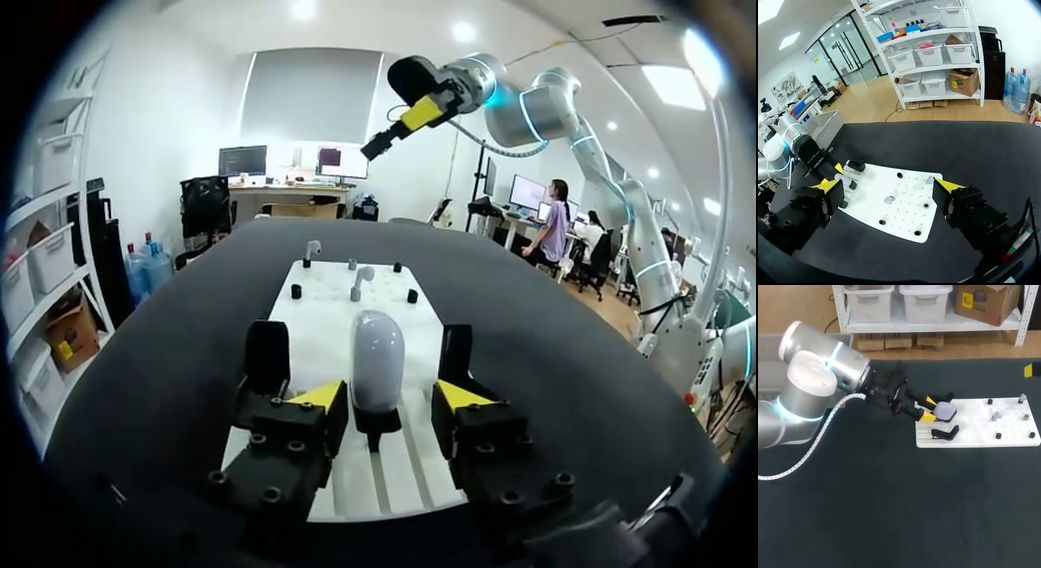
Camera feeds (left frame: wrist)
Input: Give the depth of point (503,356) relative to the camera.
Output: Maybe 0.207m.
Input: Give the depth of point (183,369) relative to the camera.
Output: Maybe 0.131m.
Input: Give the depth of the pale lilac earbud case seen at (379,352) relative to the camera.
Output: Maybe 0.104m.
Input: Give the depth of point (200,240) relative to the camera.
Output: Maybe 1.934m.
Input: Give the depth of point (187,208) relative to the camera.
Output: Maybe 1.384m.
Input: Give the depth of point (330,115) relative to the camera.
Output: Maybe 2.212m.
